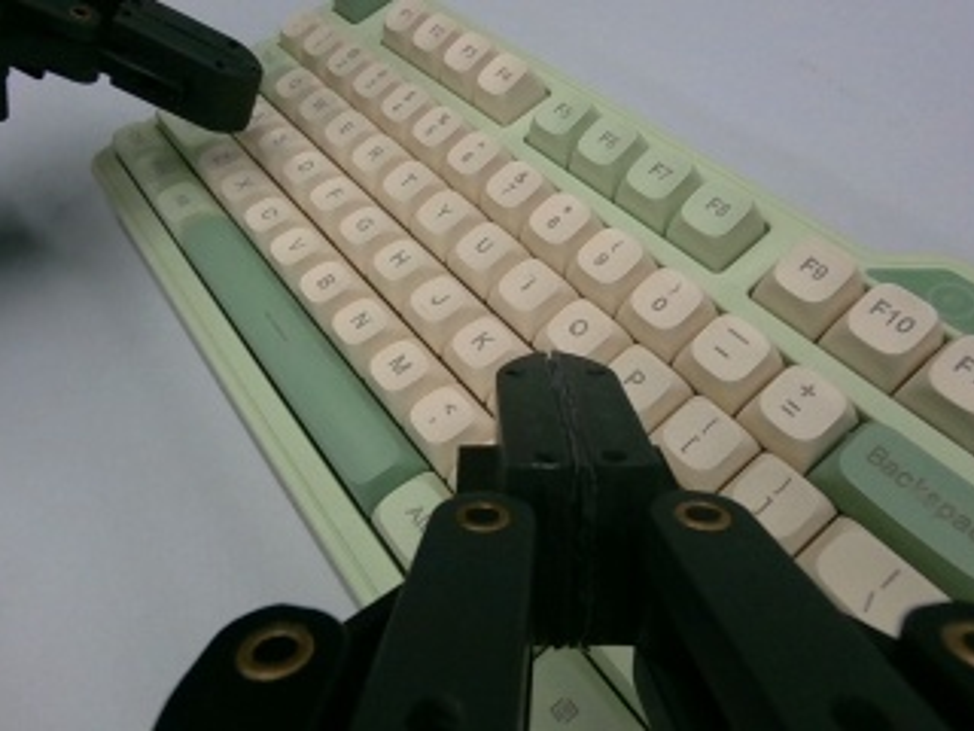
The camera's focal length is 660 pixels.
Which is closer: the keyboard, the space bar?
space bar
